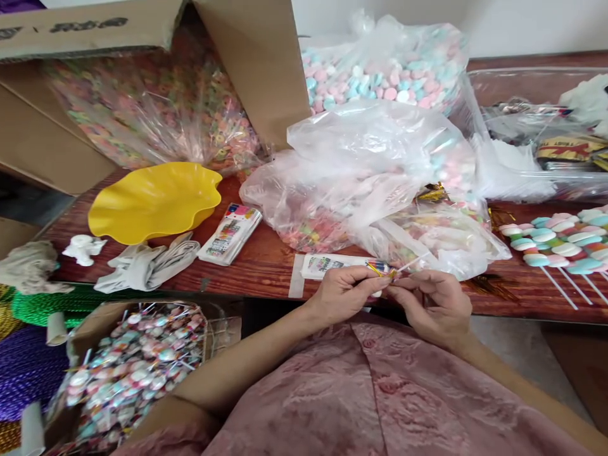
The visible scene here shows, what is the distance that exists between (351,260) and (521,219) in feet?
1.19

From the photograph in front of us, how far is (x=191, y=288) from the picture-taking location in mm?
384

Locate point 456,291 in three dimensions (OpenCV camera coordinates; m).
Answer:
(0.167, 0.091, 0.203)

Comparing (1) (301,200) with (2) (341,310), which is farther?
(1) (301,200)

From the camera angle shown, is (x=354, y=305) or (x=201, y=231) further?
(x=201, y=231)

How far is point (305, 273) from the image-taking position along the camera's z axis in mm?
361

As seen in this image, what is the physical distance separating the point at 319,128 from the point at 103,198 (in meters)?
0.49

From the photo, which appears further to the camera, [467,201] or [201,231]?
[201,231]

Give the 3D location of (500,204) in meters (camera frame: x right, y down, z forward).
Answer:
(0.410, -0.065, 0.387)

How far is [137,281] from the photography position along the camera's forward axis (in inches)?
14.58

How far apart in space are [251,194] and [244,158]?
0.19m

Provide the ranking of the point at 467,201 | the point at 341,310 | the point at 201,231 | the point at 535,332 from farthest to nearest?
the point at 535,332, the point at 201,231, the point at 467,201, the point at 341,310

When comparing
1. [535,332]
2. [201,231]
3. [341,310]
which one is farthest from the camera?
[535,332]

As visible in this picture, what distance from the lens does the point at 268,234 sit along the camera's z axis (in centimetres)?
42.0

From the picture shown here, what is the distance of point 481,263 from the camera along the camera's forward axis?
0.27m

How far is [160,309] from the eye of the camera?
2.397 ft

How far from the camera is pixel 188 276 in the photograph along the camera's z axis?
0.40 metres

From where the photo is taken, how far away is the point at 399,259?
1.080 ft

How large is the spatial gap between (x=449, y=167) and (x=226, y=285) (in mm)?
518

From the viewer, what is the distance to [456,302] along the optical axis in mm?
199

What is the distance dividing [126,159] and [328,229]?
21.55 inches

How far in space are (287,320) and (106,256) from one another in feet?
1.53

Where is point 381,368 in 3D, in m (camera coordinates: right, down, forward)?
(0.076, 0.181, 0.185)
